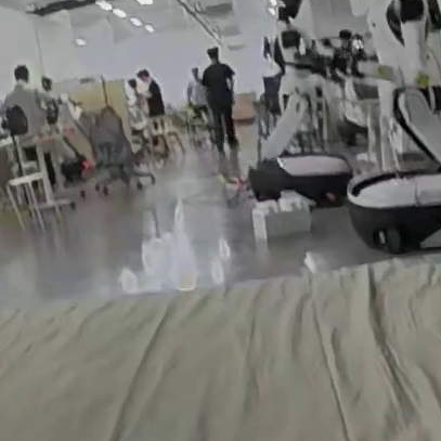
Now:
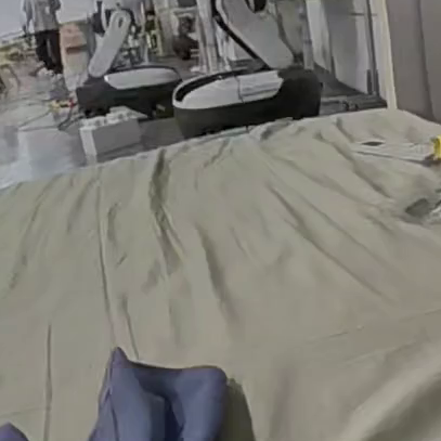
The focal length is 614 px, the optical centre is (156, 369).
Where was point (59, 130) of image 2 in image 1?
[227, 207]
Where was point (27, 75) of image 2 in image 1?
[192, 144]
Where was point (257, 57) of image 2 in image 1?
[433, 158]
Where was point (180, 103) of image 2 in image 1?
[355, 197]
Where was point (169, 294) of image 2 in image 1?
out of view
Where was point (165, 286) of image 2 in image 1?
[404, 437]
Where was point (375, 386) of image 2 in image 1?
out of view
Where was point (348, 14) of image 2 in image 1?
out of view
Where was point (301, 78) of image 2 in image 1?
out of view
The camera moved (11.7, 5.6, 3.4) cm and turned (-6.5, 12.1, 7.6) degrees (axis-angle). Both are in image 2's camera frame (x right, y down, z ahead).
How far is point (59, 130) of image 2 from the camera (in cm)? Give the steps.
Match in image 1: (227, 207)
Lens distortion: too large to triangulate
Depth by eye ≈ 449.3 cm
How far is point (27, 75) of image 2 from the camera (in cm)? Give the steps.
Match in image 1: (192, 144)
Lens distortion: too large to triangulate
Depth by eye ≈ 623.8 cm
